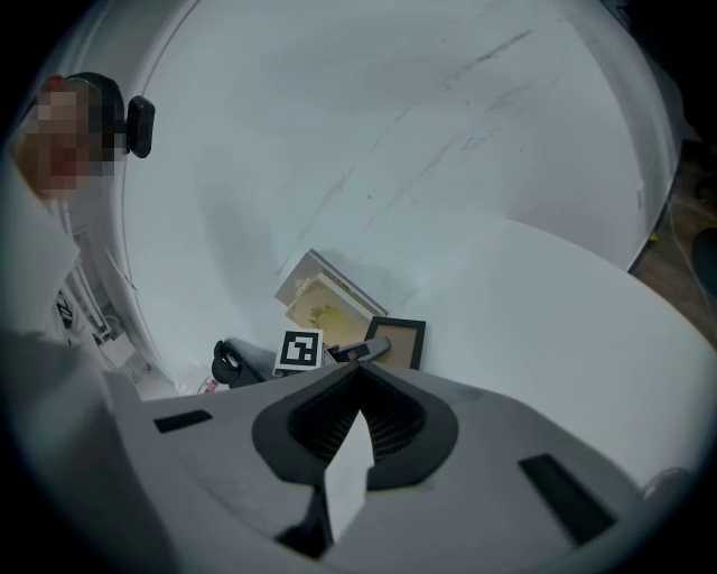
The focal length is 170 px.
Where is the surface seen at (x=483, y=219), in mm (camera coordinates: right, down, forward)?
(279, -142, 321)

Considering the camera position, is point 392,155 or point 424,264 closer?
point 392,155

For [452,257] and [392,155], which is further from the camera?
[452,257]

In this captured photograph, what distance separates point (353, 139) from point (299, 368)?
0.425 metres

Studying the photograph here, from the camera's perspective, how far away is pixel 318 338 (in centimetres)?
25.1

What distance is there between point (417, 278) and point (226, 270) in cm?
59.7

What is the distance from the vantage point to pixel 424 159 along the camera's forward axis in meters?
0.287

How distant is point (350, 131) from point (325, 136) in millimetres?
53

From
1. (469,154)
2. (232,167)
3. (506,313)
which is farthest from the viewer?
(232,167)

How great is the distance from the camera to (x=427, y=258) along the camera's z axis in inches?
15.15

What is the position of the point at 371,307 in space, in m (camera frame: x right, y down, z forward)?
(0.028, 0.064, 0.416)

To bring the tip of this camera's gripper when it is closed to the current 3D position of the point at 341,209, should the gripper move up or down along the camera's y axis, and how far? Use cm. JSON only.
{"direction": "up", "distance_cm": 21.5}

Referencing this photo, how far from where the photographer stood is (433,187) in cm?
31.1

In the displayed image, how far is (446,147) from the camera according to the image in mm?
267

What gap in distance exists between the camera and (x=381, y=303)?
1.510ft

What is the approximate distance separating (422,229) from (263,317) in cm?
58.3

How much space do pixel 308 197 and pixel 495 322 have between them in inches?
17.56

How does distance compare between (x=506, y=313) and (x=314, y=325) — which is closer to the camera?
(x=506, y=313)

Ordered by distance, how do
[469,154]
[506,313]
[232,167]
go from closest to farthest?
[506,313]
[469,154]
[232,167]

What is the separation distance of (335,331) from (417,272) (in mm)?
246

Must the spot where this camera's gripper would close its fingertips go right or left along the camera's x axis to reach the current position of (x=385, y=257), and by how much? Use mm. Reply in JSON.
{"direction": "right", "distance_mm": 68}

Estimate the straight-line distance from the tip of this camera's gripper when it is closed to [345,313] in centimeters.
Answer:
27.1

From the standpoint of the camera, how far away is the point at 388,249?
38.9 cm

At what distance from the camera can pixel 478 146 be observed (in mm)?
251

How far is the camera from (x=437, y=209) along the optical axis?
1.083ft

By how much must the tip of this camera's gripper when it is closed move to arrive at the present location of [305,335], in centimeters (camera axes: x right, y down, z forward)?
(-7.9, 3.1, 14.4)

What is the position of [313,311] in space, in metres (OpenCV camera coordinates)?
(-0.110, 0.068, 0.383)
